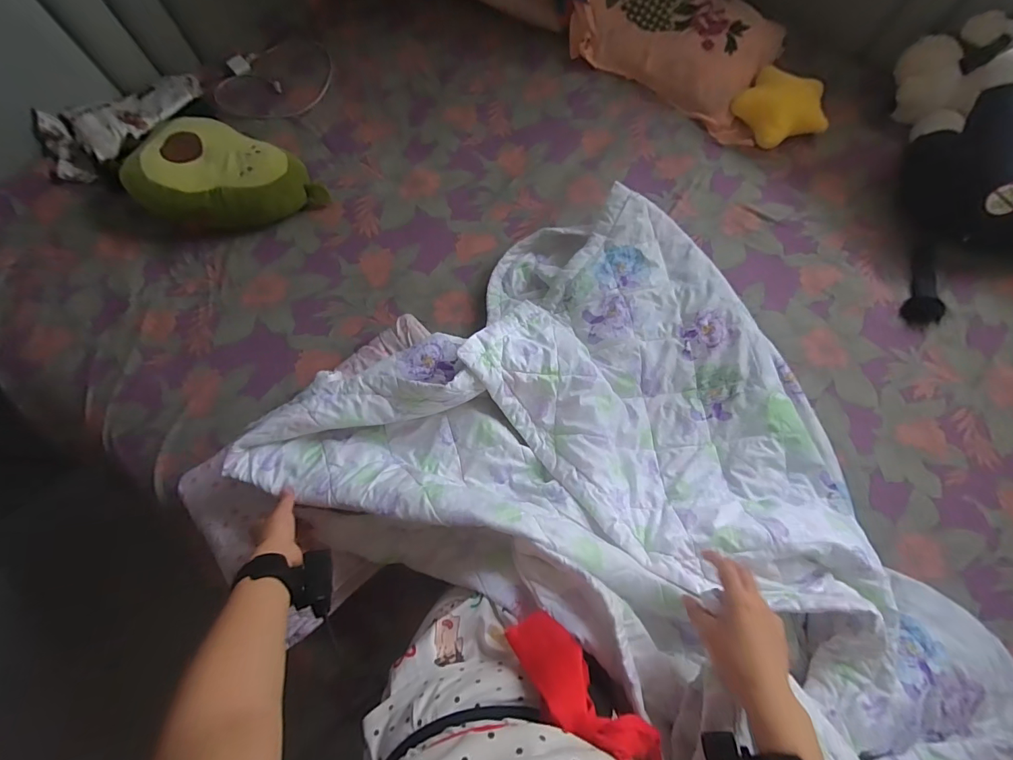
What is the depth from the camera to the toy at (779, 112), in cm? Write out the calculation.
Opposite edges: (730, 107), (822, 107)
Real span parallel to the image plane ≈ 21.6 cm
Span in pixels = 822 − 730 = 92 px
Focal length ≈ 430 px
Distance from the camera = focal length × real span ÷ span in pixels = 430 × 21.6 ÷ 92 = 101.0 cm
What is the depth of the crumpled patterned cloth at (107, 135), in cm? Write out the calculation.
Opposite edges: (33, 133), (203, 92)
Real span parallel to the image plane ≈ 38.7 cm
Span in pixels = √((203 − 33)² + (133 − 92)²) = 175 px
Distance from the camera = focal length × real span ÷ span in pixels = 430 × 38.7 ÷ 175 = 95.1 cm
